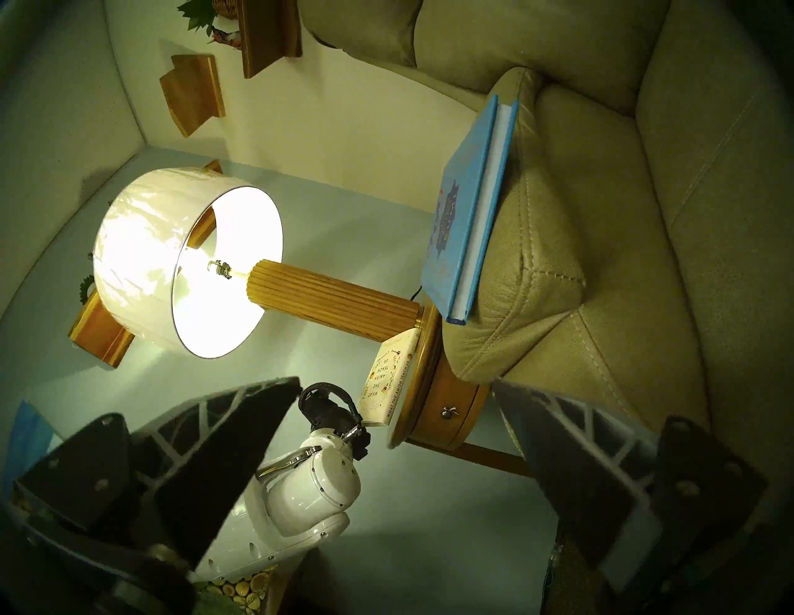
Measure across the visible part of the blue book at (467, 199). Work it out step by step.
True span ≈ 15.9 cm
Endpoints: (442, 316), (491, 96)
Span in pixels = √((491 − 442)² + (316 − 96)²) = 225 px
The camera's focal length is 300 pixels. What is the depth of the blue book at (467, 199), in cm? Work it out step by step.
Depth = focal length × true span ÷ span in pixels = 300 × 15.9 ÷ 225 = 21.2 cm
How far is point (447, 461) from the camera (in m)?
0.916
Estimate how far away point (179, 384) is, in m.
0.924
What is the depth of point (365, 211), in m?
1.427
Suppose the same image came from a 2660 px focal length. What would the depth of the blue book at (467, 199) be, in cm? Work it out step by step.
Depth = focal length × true span ÷ span in pixels = 2660 × 15.9 ÷ 225 = 188.0 cm
